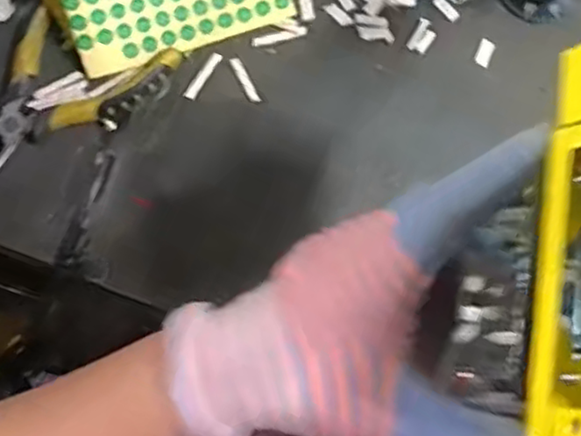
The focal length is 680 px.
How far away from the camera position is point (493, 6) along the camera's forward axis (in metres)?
0.419

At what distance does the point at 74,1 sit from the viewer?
36.8cm

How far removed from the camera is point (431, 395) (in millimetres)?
250

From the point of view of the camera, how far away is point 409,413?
0.824ft

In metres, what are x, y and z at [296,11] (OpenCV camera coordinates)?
(0.004, -0.126, 0.404)

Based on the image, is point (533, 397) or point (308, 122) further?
point (308, 122)

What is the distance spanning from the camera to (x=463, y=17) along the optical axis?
1.367ft

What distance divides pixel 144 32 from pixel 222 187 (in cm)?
10.4

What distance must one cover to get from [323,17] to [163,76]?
0.105 m

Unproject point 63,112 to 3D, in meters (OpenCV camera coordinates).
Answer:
(-0.131, -0.061, 0.380)

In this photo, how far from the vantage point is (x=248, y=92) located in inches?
15.57

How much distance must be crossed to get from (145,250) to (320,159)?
11.3cm

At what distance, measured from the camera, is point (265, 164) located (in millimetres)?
392

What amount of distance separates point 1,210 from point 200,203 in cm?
11.5

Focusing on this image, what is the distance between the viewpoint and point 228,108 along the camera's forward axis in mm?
394

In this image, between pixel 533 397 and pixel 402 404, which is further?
pixel 402 404

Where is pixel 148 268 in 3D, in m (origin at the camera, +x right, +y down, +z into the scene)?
(-0.080, 0.026, 0.384)

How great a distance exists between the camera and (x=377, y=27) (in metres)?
0.407

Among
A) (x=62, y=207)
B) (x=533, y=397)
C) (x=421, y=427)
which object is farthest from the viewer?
(x=62, y=207)

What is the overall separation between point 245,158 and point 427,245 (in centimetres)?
16.9

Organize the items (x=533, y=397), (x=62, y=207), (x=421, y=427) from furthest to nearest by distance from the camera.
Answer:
(x=62, y=207)
(x=421, y=427)
(x=533, y=397)

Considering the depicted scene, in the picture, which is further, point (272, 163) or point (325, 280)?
point (272, 163)

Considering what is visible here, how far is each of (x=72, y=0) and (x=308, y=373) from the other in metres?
0.246
